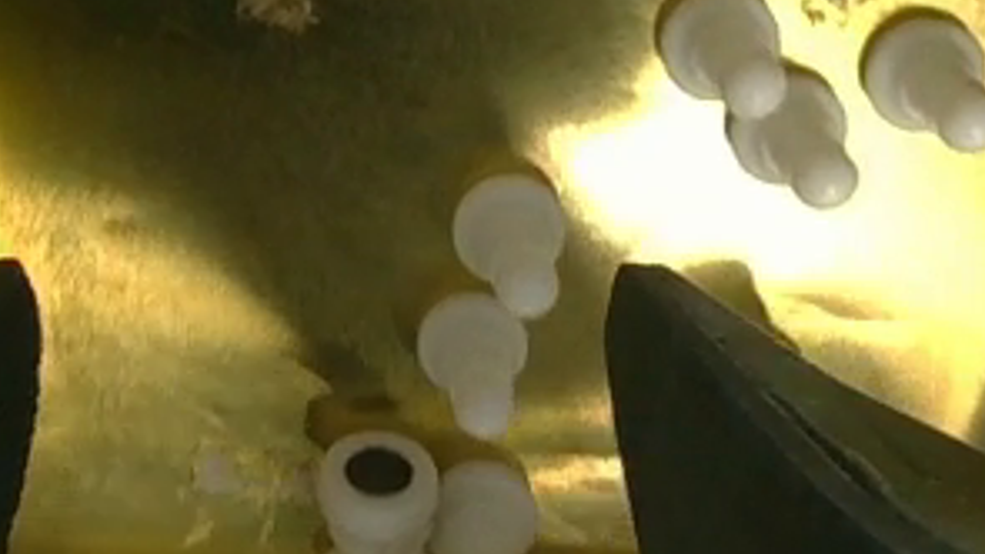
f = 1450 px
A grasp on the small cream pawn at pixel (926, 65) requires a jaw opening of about 15 millimeters.
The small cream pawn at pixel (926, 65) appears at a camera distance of 190 millimeters.
